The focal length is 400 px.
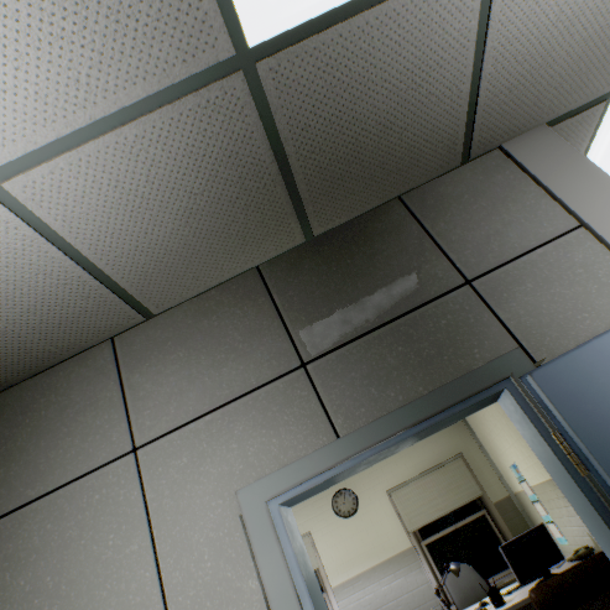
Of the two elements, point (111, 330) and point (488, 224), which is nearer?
point (488, 224)

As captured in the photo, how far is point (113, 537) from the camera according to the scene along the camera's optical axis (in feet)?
5.71

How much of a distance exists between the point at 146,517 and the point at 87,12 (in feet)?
6.08

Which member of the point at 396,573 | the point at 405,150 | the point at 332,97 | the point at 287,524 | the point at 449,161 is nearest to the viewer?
the point at 287,524

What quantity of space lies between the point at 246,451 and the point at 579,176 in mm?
2208

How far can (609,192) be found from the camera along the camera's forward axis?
1974mm

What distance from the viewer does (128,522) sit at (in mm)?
1756

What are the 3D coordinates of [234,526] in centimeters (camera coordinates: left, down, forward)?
(30, 95, 163)

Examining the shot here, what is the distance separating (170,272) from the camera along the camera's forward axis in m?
2.11

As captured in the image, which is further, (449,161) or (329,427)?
(449,161)

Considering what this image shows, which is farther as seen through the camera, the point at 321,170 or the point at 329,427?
the point at 321,170

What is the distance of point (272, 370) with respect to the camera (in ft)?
6.45

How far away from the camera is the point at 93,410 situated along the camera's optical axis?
211 cm

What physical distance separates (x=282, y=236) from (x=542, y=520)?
16.4 ft

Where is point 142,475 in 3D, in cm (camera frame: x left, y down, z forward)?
(76, 81, 185)

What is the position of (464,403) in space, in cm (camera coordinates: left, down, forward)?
(-70, 43, 164)

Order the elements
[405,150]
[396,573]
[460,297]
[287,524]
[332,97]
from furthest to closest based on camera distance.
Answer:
[396,573] → [405,150] → [460,297] → [332,97] → [287,524]

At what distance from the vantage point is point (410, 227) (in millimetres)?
2210

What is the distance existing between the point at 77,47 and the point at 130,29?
17 centimetres

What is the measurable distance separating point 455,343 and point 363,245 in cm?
76

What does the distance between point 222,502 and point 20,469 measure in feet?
3.68

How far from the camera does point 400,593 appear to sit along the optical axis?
5237mm

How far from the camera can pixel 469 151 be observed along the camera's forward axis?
2272 millimetres
